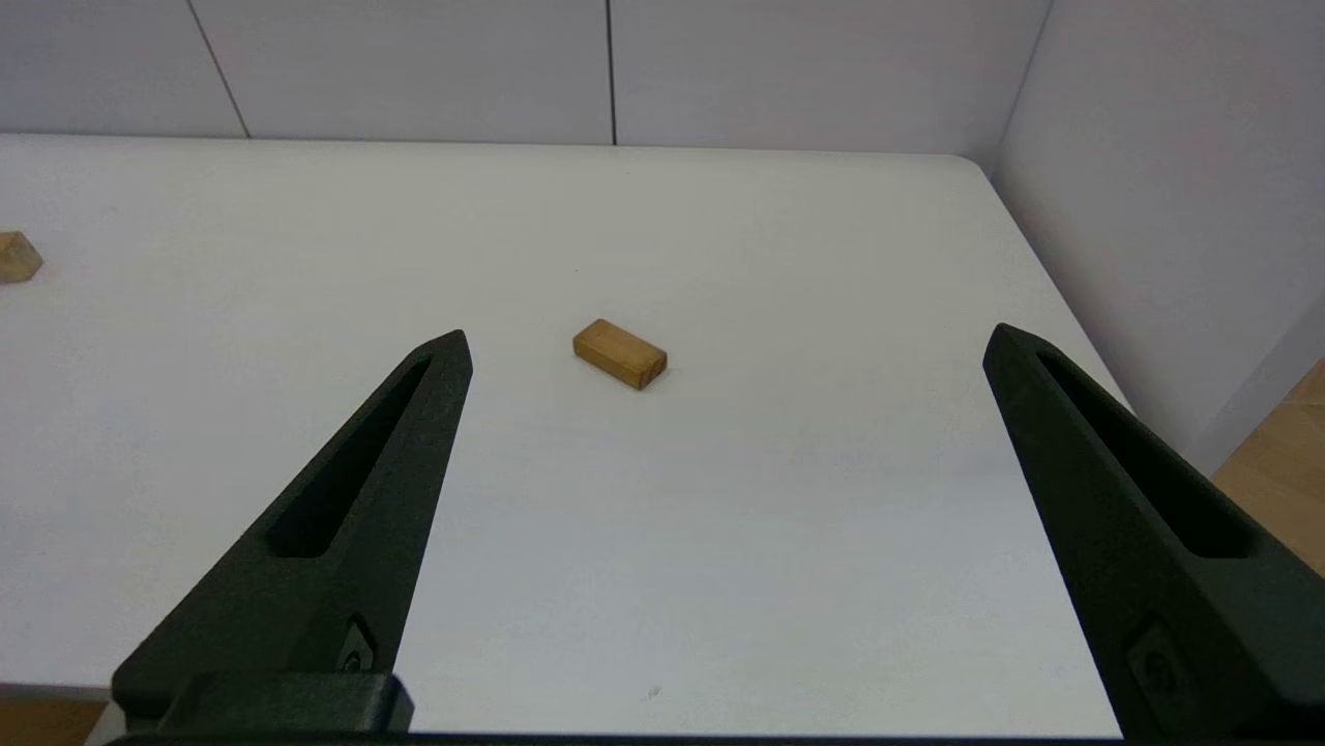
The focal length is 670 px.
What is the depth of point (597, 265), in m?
0.54
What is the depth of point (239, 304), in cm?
49.8
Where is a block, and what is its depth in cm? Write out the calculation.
Location: (609, 345)
Endpoints: (580, 332), (658, 374)
Size in the image = √((658 - 580)² + (374 - 332)²) = 89 px
Real size ≈ 6.0 cm
Distance = focal length · real size / size in the image = 670 · 6.0 / 89 = 45.2 cm
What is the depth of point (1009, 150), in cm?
64.3
